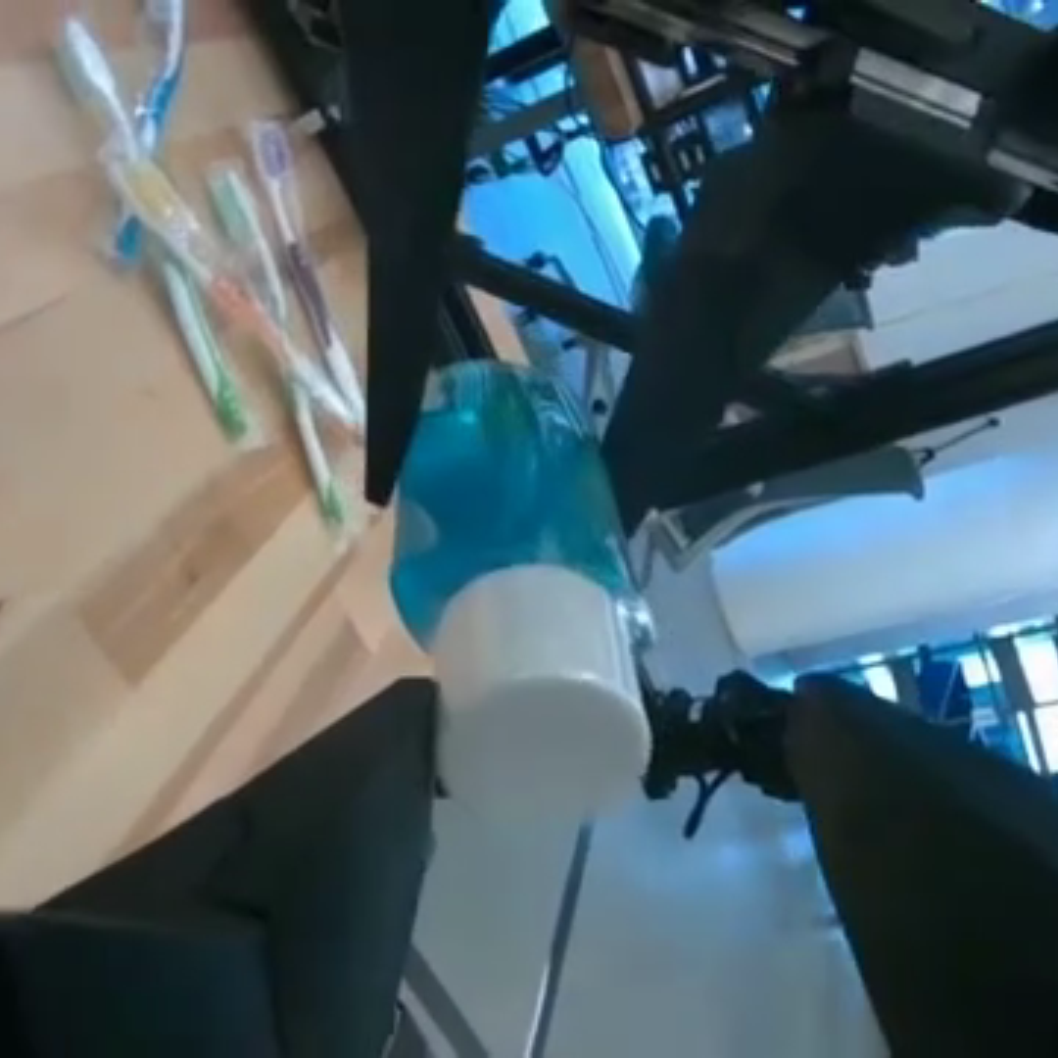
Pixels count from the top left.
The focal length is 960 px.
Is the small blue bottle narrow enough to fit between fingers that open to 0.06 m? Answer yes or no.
Yes
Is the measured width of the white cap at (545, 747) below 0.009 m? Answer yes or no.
No
